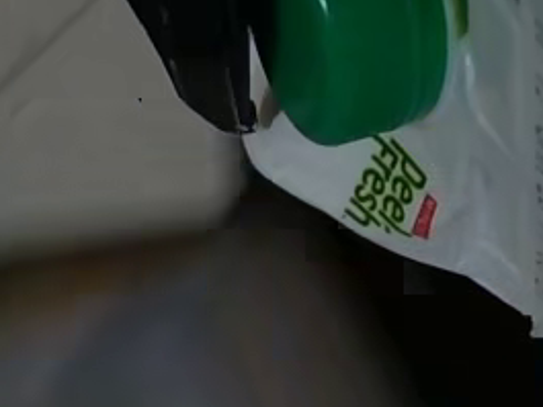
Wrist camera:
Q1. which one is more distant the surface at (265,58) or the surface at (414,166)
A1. surface at (414,166)

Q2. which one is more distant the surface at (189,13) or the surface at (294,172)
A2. surface at (294,172)

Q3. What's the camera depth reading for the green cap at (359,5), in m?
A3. 0.071

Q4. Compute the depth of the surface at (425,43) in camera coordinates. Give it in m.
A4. 0.075

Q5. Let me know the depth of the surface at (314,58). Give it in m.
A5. 0.075

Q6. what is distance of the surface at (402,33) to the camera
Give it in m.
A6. 0.073

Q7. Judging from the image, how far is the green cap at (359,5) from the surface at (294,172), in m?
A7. 0.051

